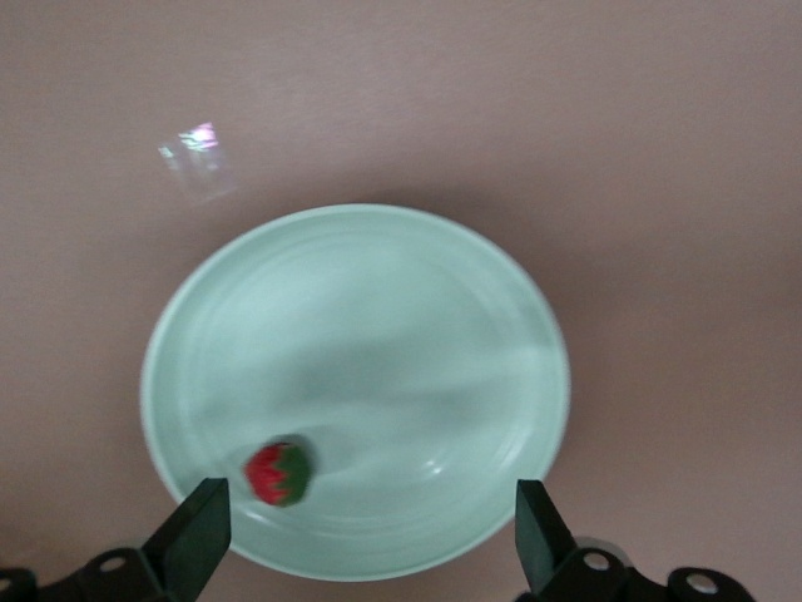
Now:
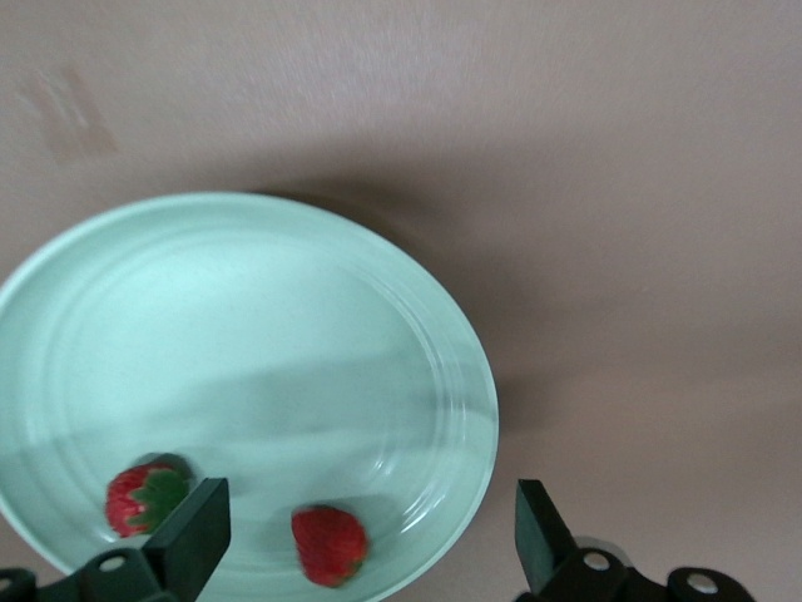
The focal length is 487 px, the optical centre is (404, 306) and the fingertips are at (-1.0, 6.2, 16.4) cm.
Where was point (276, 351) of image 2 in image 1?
[374, 334]
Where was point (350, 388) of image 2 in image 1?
[438, 354]
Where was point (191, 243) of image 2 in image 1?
[302, 252]
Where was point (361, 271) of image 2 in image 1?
[438, 257]
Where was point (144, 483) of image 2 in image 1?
[279, 456]
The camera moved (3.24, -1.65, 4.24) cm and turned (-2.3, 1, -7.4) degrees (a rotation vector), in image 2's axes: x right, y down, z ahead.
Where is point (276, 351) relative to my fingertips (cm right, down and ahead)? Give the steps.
Match in image 1: (374, 334)
Lens distortion: small
With the camera's turn undone = (374, 334) rotated by (2.3, -1, 7.4) degrees = (363, 310)
Parallax in x = 363 - 276 = 87 px
Pixels from centre = 363 - 404 = -41 px
Depth = (focal length * move right - pixels from centre * move ahead) / parallax = (487 * 3.24 - (-41) * 4.24) / 87 = (1577.88 - (-173.84)) / 87 = 1751.72 / 87 = 20.1 cm
Right of the camera = (x - centre x) * depth / focal length = (276 - 404) * 20.1 / 487 = -5.3 cm
Down from the camera = (y - centre y) * depth / focal length = (351 - 306) * 20.1 / 487 = 1.9 cm
Offset = (right, down, depth) - fingertips = (-5.3, 1.9, 20.1) - (-1.0, 6.2, 16.4) = (-4.3, -4.3, 3.7) cm
Between the fingers? no
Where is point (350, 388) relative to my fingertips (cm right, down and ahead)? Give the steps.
Match in image 1: (438, 354)
Lens distortion: small
With the camera's turn undone = (438, 354) rotated by (2.3, -1, 7.4) degrees = (424, 338)
Parallax in x = 424 - 350 = 74 px
Pixels from centre = 424 - 404 = 20 px
Depth = (focal length * move right - pixels from centre * move ahead) / parallax = (487 * 3.24 - 20 * 4.24) / 74 = (1577.88 - 84.8) / 74 = 1493.08 / 74 = 20.2 cm
Right of the camera = (x - centre x) * depth / focal length = (350 - 404) * 20.2 / 487 = -2.2 cm
Down from the camera = (y - centre y) * depth / focal length = (388 - 306) * 20.2 / 487 = 3.4 cm
Offset = (right, down, depth) - fingertips = (-2.2, 3.4, 20.2) - (-1.0, 6.2, 16.4) = (-1.2, -2.8, 3.8) cm
Between the fingers? no
